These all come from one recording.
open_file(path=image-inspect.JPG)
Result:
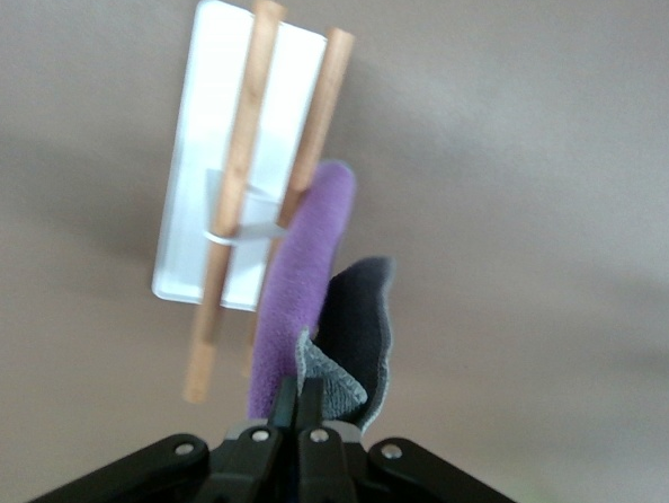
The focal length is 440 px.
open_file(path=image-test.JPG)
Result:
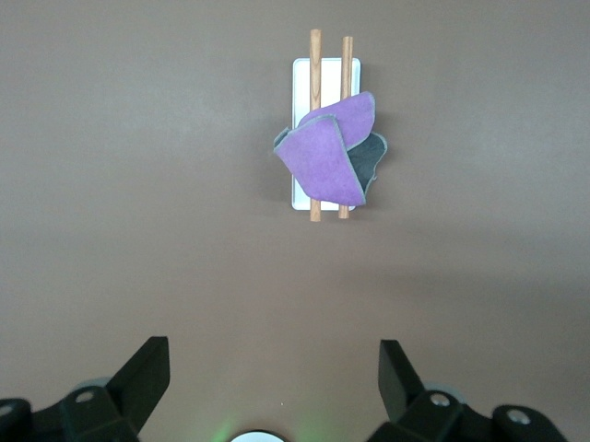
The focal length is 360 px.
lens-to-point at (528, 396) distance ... 64 centimetres
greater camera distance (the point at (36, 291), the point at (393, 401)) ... the point at (36, 291)
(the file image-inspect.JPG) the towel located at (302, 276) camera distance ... 25 centimetres
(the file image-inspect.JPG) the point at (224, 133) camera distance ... 34 centimetres
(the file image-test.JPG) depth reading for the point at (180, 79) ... 59 centimetres
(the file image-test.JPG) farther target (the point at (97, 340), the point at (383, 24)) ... the point at (97, 340)
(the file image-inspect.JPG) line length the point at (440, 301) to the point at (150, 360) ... 30 centimetres
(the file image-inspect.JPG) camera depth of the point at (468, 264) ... 46 centimetres
